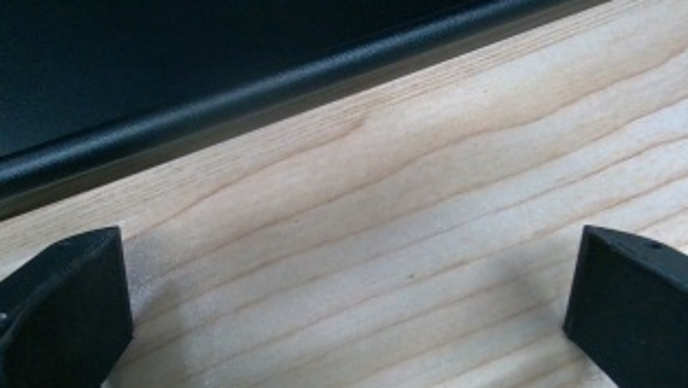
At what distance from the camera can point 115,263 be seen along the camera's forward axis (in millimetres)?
88

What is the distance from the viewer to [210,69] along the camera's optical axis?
129mm

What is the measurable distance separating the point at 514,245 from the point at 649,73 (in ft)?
0.264

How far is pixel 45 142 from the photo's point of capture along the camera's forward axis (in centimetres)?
11.6

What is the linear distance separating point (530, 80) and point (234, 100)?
3.86 inches

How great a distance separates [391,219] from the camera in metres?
0.140

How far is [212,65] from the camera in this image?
13.0cm

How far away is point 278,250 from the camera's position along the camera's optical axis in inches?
5.23

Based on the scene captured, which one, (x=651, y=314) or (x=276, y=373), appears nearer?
(x=651, y=314)

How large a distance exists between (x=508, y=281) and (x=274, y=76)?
0.084m

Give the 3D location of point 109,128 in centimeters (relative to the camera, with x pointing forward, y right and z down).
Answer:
(11.7, -5.9, -1.7)

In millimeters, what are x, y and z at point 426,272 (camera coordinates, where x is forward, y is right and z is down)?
(134, 23, 22)

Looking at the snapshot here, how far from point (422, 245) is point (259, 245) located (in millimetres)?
46

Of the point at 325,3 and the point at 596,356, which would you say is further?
the point at 325,3

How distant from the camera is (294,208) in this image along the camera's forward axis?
0.139 metres

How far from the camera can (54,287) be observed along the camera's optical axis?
0.068 metres

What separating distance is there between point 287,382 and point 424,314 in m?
0.040

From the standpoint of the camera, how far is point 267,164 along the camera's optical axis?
0.145 meters

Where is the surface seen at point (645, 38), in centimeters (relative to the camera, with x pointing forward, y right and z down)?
(17.5, 10.2, -5.3)

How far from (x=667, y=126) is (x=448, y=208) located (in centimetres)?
7.7
